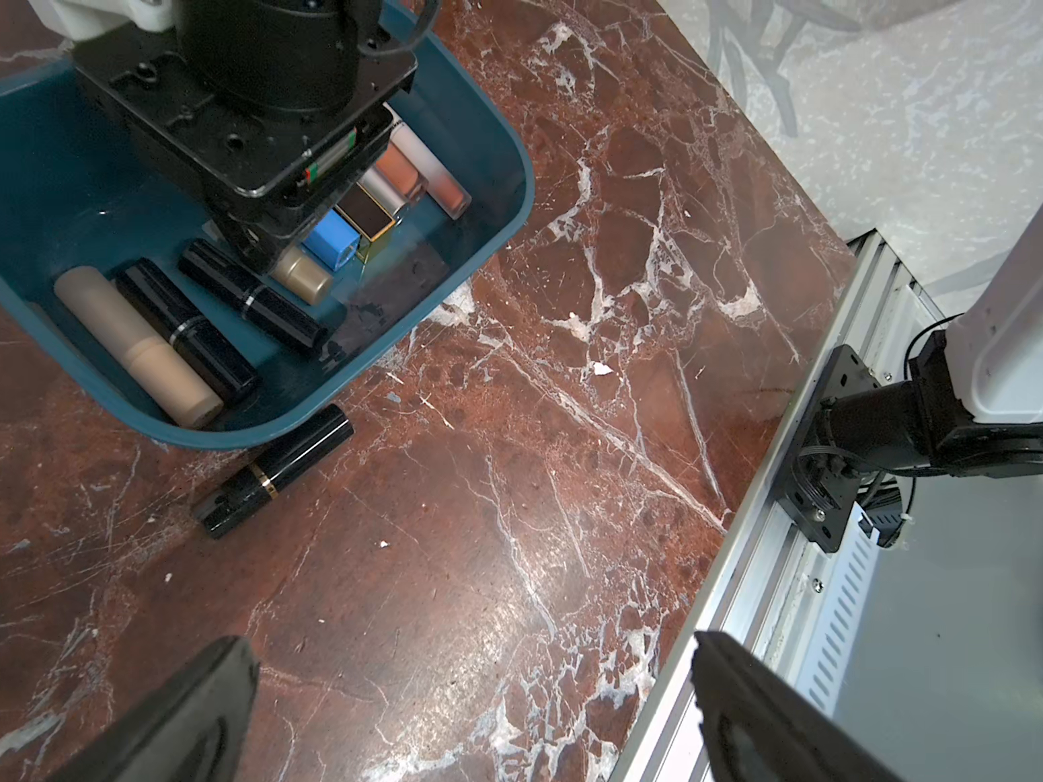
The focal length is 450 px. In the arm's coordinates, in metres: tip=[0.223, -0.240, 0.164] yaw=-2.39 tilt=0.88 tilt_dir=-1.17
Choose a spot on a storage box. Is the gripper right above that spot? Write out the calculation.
Storage box: pixel (30, 203)
Going straight down, the gripper lands at: (355, 608)
Gap right in the picture ≈ -0.159 m
Gap up in the picture ≈ 0.161 m
Picture right, in the arm's axes = (cos(yaw), sin(yaw)) = (cos(-2.39), sin(-2.39)) = (-0.731, -0.683)
Picture up, in the arm's axes = (-sin(yaw), cos(yaw)) = (0.683, -0.731)
Move = gap right × picture right + gap up × picture up = -0.159 × (-0.731, -0.683) + 0.161 × (0.683, -0.731) = (0.226, -0.009) m
Target = tip + move = (0.223, -0.240) + (0.226, -0.009) = (0.449, -0.249) m
Distance to move = √(0.226² + (-0.009)²) = 0.226 m
Lined up (within 0.02 m)? 0.226 ≥ 0.02, so no
